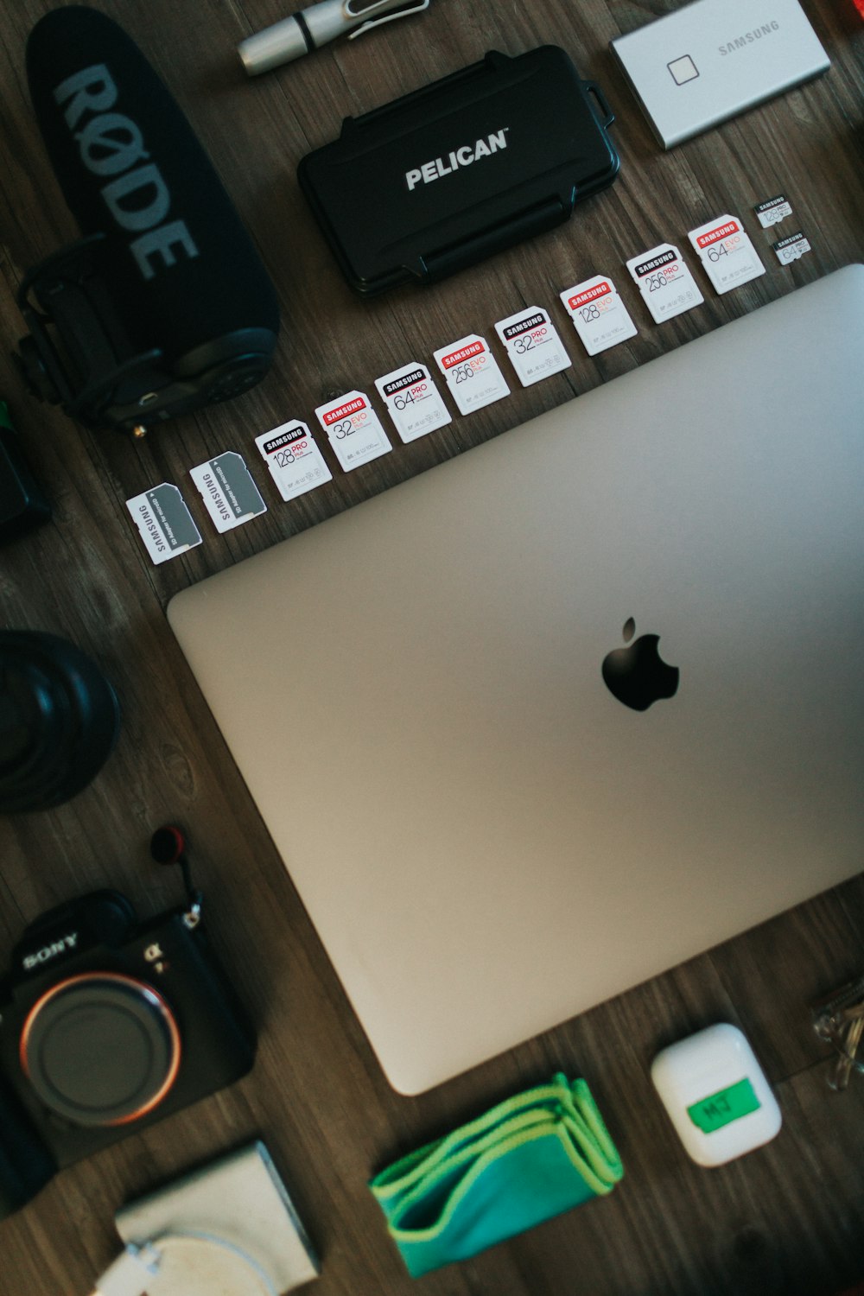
Going straight from the white sd card at pixel x=597, y=314 to the black pelican case at pixel x=461, y=170 covers 8 centimetres.
From where the picture was taken, the black pelican case at pixel x=461, y=170 is about 47 centimetres away.
Of the two, point x=594, y=799 and the white sd card at pixel x=597, y=314, the one nearest the camera is point x=594, y=799.
The estimated distance from point x=613, y=1086 to point x=778, y=825 is 14 centimetres.
